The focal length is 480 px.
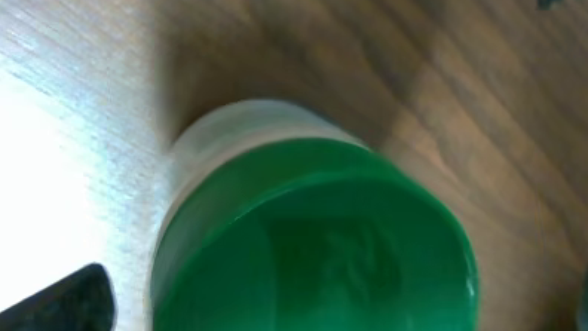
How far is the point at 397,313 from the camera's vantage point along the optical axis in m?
0.10

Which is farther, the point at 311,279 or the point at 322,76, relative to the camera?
the point at 322,76

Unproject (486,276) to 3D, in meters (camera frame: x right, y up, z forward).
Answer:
(0.085, -0.049, 0.210)

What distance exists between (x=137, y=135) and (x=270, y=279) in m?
0.09

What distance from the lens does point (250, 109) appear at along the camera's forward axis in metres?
0.16

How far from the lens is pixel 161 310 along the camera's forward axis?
0.09m

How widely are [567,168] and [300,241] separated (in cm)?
16.9

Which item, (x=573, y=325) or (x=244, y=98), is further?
(x=573, y=325)

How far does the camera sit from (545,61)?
0.19 metres

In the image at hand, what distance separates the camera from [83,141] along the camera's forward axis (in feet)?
0.51

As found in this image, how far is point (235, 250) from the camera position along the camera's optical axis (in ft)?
0.28

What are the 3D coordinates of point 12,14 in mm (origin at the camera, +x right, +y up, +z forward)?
(-79, 43, 141)

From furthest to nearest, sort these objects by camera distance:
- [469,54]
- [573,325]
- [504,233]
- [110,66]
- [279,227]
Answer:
[573,325], [504,233], [469,54], [110,66], [279,227]

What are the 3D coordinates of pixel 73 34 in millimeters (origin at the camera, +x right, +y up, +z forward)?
(-65, 39, 146)

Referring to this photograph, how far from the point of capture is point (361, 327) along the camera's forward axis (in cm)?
9.7

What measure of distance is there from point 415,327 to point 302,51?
0.325 feet

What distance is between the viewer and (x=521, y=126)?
0.19 m

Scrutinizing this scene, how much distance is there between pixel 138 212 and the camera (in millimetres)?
165

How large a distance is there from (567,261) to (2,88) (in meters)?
0.24

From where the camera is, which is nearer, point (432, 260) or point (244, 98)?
point (432, 260)

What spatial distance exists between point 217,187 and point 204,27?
7.8 centimetres

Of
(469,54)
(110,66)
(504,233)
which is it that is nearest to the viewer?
(110,66)
